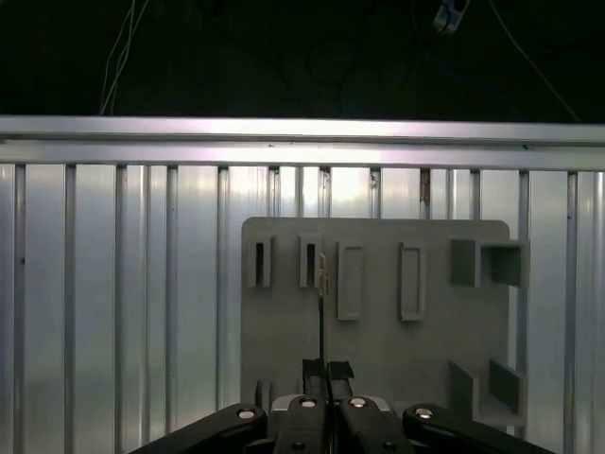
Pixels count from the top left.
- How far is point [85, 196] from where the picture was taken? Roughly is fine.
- around 29 cm
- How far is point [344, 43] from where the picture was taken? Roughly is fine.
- around 112 cm
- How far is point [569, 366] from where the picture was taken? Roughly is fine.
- around 30 cm
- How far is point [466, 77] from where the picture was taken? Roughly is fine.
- around 114 cm
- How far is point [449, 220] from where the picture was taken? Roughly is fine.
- around 29 cm
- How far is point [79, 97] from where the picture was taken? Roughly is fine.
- around 112 cm
